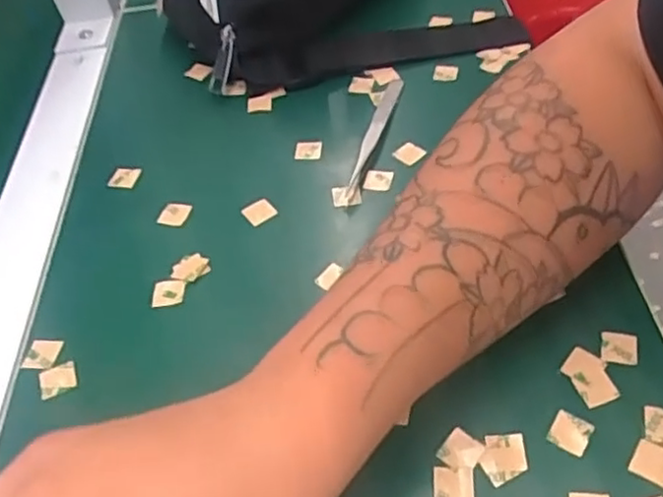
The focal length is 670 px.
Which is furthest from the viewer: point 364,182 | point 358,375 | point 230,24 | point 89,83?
point 89,83

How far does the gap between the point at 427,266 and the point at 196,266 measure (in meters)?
0.146

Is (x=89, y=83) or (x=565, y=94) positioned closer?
(x=565, y=94)

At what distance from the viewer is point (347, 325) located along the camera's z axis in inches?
9.56

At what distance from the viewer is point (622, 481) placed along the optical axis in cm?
25.3

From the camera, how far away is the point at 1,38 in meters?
0.850

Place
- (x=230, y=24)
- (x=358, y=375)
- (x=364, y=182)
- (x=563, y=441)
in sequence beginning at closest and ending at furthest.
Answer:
1. (x=358, y=375)
2. (x=563, y=441)
3. (x=364, y=182)
4. (x=230, y=24)

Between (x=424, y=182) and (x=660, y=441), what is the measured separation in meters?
0.144

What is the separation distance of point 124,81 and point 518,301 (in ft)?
1.139

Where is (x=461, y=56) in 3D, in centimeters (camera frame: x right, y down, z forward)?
(9.0, -13.3, 45.0)

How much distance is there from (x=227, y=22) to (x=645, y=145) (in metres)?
0.284

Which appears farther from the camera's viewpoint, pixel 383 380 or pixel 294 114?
pixel 294 114

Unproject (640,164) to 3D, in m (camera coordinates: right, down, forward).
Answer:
(0.138, -0.037, 0.286)

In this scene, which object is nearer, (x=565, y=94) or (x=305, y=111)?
(x=565, y=94)

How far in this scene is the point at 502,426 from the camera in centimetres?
27.6

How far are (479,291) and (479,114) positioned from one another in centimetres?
8.9

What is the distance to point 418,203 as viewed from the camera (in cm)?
28.0

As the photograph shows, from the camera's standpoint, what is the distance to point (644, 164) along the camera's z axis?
28.7 centimetres

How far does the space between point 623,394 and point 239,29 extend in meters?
0.327

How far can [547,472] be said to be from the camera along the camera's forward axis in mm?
260

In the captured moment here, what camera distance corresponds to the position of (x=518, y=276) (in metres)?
0.265

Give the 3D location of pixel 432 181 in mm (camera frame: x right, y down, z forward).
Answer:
(44, -29, 285)

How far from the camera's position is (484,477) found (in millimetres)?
262
